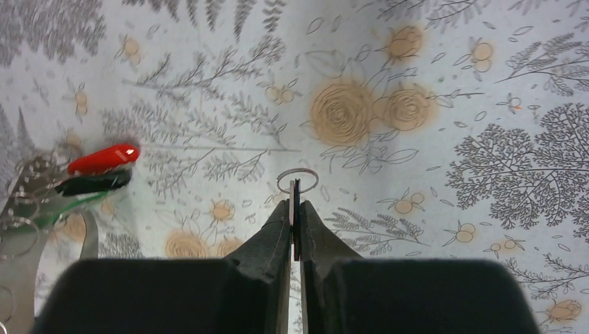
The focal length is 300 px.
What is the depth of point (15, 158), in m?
0.25
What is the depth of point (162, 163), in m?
0.23
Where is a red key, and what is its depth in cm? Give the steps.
Location: (117, 156)
Edge pixels: (68, 173), (138, 148)
Apparent size = √((138 − 68)² + (173 − 148)²) = 74 px
Actual size ≈ 5.6 cm
Depth = focal length × actual size ÷ apparent size = 300 × 5.6 ÷ 74 = 22.7 cm
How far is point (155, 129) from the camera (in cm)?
22.4
